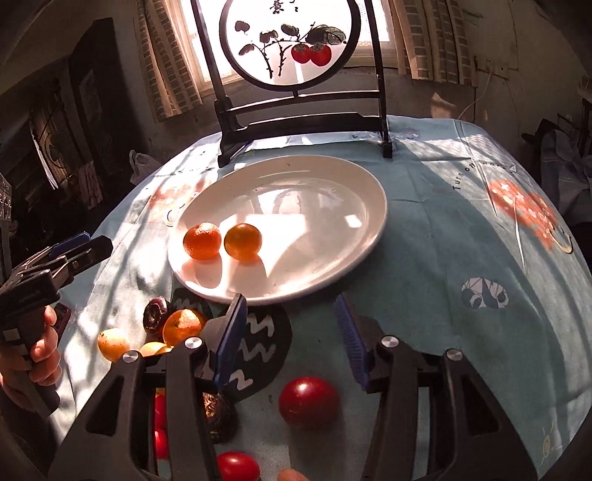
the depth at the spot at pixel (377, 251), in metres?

0.217 m, roughly.

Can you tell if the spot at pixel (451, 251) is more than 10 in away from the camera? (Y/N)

N

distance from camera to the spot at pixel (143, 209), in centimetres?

Estimated at 38.4 cm.

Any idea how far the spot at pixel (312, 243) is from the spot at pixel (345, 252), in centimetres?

It's about 3.7 cm.

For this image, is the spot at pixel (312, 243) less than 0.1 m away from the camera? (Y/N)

N

